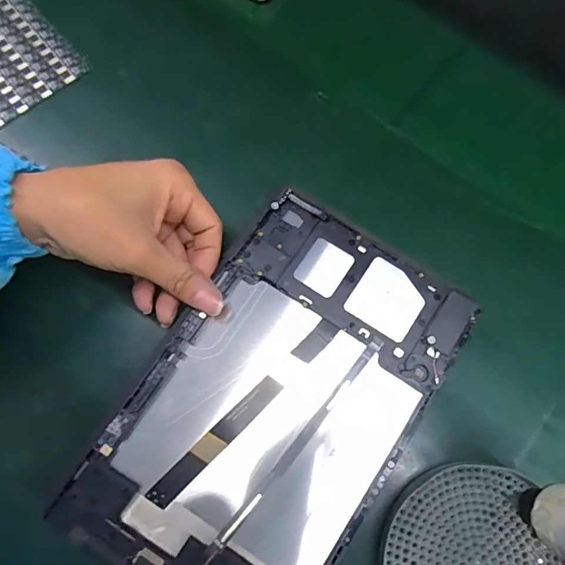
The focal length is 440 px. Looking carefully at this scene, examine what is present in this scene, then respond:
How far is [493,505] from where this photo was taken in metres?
0.245

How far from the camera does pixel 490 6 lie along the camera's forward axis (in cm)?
84.9

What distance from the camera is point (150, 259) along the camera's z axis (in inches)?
10.11

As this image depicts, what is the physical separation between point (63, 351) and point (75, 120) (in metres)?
0.178

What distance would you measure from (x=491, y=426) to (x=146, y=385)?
217 mm

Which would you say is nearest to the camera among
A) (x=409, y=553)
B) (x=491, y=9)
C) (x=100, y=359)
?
(x=409, y=553)

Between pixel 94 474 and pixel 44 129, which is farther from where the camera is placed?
pixel 44 129

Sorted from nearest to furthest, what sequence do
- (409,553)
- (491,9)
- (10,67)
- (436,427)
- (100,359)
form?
(409,553) < (436,427) < (100,359) < (10,67) < (491,9)

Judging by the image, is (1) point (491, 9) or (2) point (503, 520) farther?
(1) point (491, 9)

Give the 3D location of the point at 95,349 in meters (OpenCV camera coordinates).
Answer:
(-0.120, 0.046, 0.300)

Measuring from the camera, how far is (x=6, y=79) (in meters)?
0.360

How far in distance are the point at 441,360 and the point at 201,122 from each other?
0.826 ft

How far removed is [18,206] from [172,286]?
8.2 cm

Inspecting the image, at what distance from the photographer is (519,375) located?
0.898ft

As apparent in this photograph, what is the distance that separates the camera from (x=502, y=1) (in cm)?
84.4

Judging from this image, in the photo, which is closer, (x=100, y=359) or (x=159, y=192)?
(x=159, y=192)

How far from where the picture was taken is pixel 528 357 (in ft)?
0.905

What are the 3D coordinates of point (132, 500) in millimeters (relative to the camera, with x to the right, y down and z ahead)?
(-82, 123, 243)

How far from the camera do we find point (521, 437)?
0.260 metres

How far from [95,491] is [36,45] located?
321mm

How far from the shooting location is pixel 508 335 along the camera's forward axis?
0.281 meters

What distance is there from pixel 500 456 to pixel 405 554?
0.279 feet

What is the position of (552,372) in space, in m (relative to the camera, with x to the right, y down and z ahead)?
(0.179, 0.060, 0.270)
